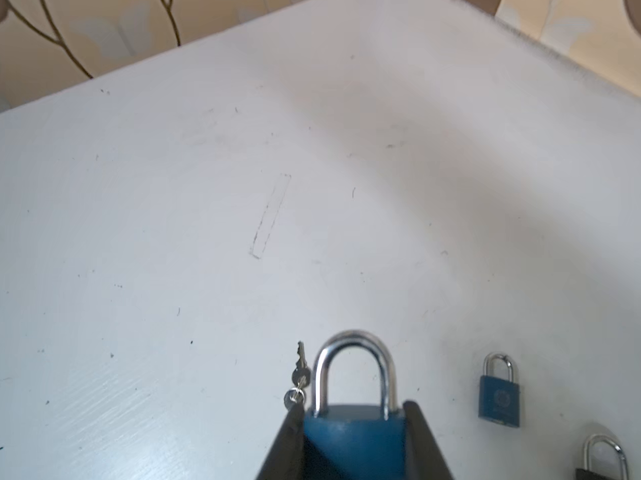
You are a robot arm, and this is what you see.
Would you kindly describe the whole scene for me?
A gripper at the bottom of the view is holding a blue padlock above a scuffed white surface. Small keys lie nearby, with another blue padlock and a partly visible dark padlock to the right. A cream patterned covering can be seen beyond the edges of the surface.
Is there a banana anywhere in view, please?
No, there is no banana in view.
From the camera's point of view, how much farther is the surface at x=612, y=154 than the blue padlock at x=352, y=452?
The camera's distance to the surface at x=612, y=154 is greater than its distance to the blue padlock at x=352, y=452 by 23.7 cm.
Which is farther away in this picture, the surface at x=378, y=471 or the surface at x=54, y=138?
From the camera's viewpoint, the farther of the surface at x=378, y=471 and the surface at x=54, y=138 is the surface at x=54, y=138.
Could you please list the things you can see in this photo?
Padlocks, keys, gripper fingers, white surface, patterned wall
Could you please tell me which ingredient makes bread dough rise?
Yeast
How far does the surface at x=369, y=252 lie from the point of view of this shot?
Along the camera's viewing axis, the surface at x=369, y=252 is 28.9 cm out.
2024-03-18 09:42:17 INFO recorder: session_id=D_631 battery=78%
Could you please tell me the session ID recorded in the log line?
The session ID is D_631.
